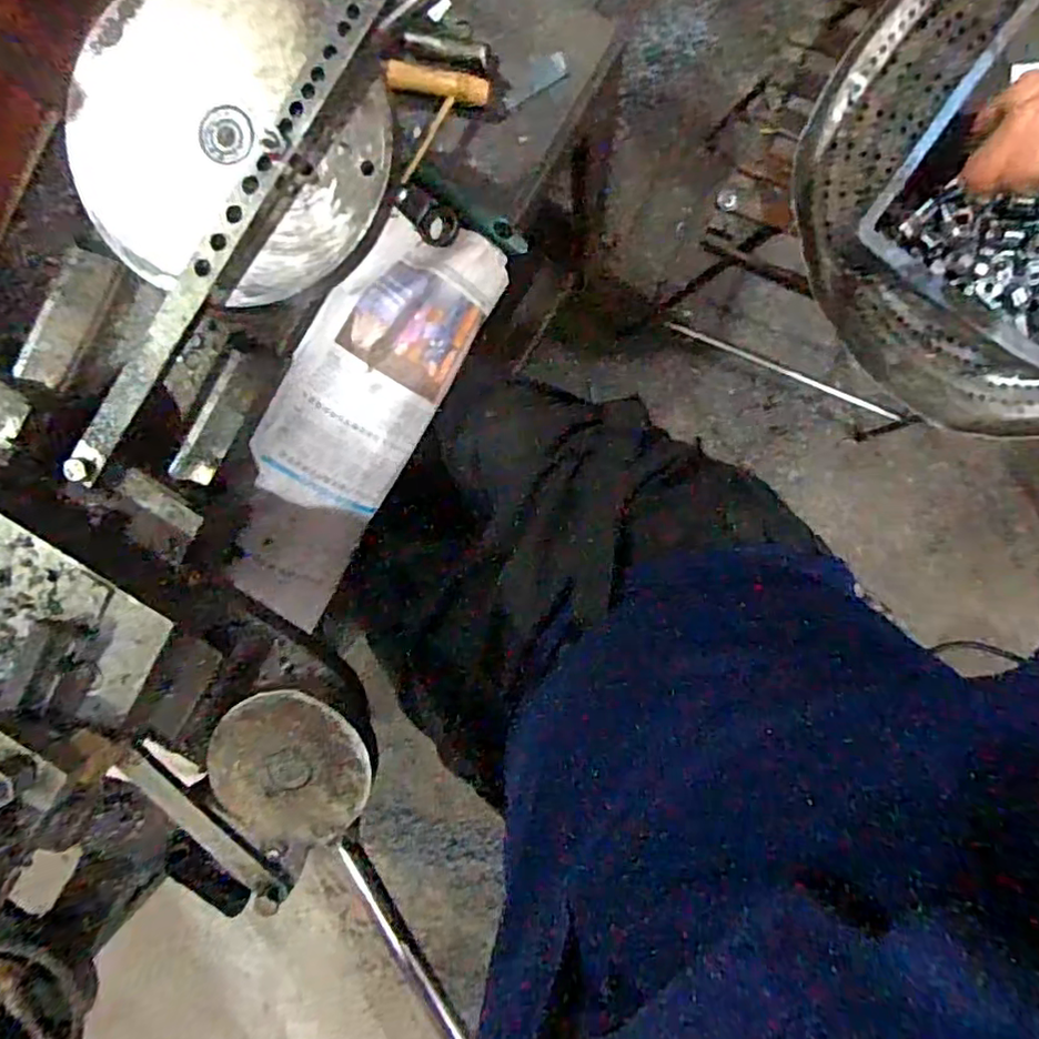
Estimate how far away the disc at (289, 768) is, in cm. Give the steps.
Opposite edges: (206, 768), (373, 768)
Actual size ~ 10.2 cm
Size in the image = 373 - 206 = 167 px
Focal length ~ 670 px
Distance = focal length * actual size / size in the image = 670 * 10.2 / 167 = 40.9 cm
